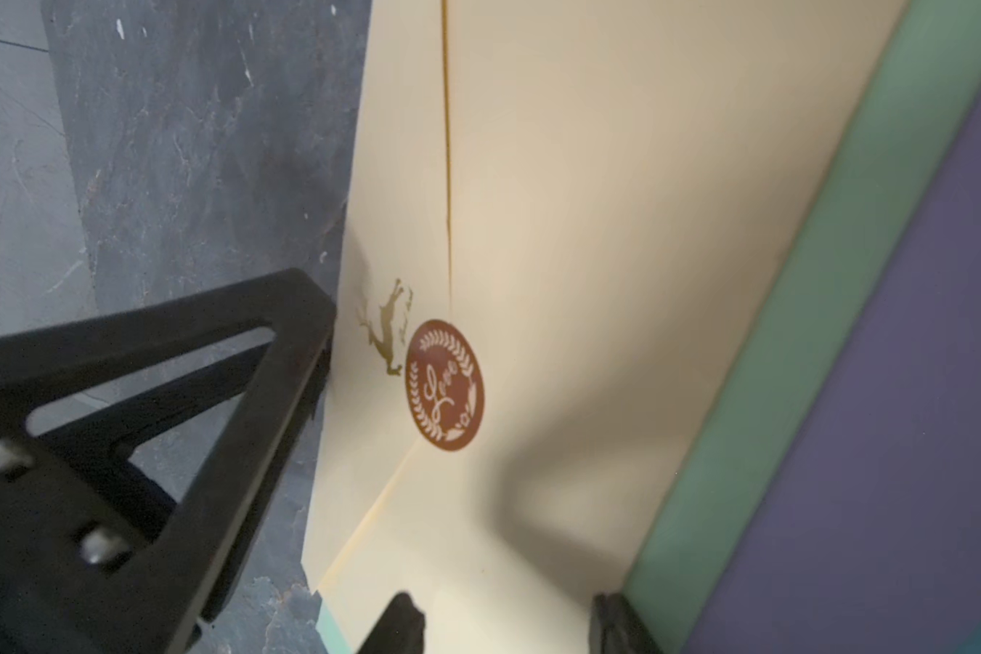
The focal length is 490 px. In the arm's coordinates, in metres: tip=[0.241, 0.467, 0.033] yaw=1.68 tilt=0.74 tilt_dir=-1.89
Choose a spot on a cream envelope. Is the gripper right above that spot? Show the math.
Cream envelope: pixel (595, 152)
Going straight down, the gripper lands at: (570, 567)
Gap right in the picture ≈ 0.005 m
Gap up in the picture ≈ 0.082 m
Picture right, in the arm's axes = (cos(yaw), sin(yaw)) = (cos(1.68), sin(1.68)) = (-0.109, 0.994)
Picture up, in the arm's axes = (-sin(yaw), cos(yaw)) = (-0.994, -0.109)
Move = gap right * picture right + gap up * picture up = 0.005 * (-0.109, 0.994) + 0.082 * (-0.994, -0.109) = (-0.082, -0.004) m
New position = tip + move = (0.241, 0.467) + (-0.082, -0.004) = (0.159, 0.463) m
Distance to move = sqrt((-0.082)^2 + (-0.004)^2) = 0.082 m
Lined up (within 0.02 m)? 0.082 >= 0.02, so no
